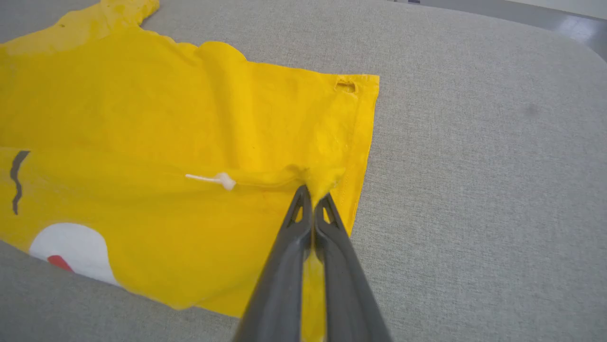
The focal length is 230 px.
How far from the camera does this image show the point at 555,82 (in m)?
0.248

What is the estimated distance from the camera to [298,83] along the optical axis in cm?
23.2

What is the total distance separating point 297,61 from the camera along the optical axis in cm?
25.4

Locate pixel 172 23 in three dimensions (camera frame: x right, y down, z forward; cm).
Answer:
(-16.5, -18.4, 29.0)

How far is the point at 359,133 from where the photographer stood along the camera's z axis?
0.208m

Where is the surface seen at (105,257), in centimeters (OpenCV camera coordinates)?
(-13.5, 6.0, 15.6)

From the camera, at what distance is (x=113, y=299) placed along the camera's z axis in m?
0.172

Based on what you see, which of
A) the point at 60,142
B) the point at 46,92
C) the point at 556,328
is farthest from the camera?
the point at 46,92

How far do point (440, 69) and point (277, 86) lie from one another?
0.177 metres

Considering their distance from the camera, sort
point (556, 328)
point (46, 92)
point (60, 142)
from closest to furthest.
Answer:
point (556, 328), point (60, 142), point (46, 92)

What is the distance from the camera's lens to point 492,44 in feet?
0.899

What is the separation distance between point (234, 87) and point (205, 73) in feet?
0.146

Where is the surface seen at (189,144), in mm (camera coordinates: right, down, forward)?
(-102, -23, 209)

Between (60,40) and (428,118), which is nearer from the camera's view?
(428,118)

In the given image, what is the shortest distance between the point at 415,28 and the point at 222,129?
0.262m

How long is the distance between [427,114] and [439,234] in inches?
4.43

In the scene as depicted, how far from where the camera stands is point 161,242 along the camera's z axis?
0.534 feet

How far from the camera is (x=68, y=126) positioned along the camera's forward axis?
22.1 cm

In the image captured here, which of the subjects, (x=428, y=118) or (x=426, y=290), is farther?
(x=428, y=118)

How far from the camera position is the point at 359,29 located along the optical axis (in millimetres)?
282

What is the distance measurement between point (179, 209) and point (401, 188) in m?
0.173

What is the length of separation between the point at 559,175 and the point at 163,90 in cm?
37.9
